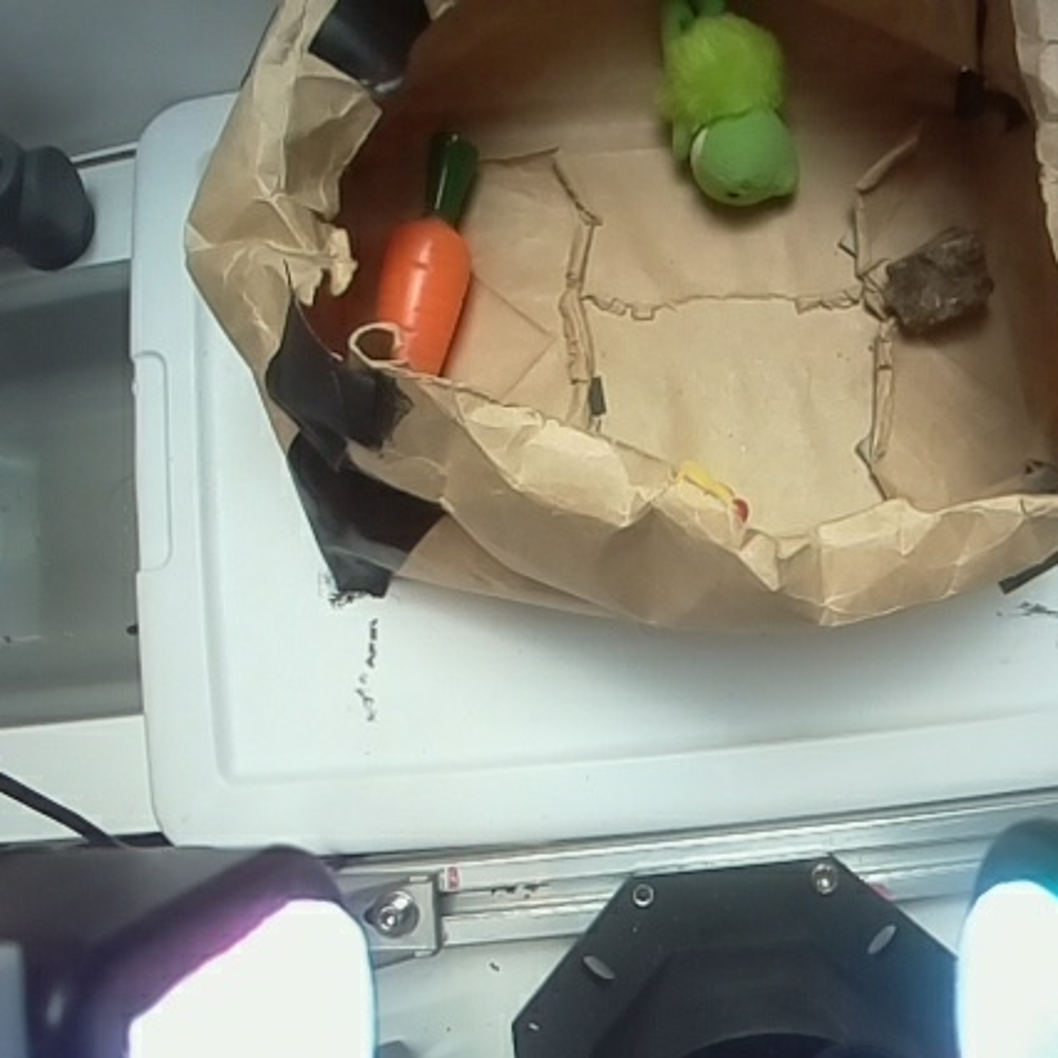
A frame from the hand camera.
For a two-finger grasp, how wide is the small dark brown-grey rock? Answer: ~3.6 centimetres
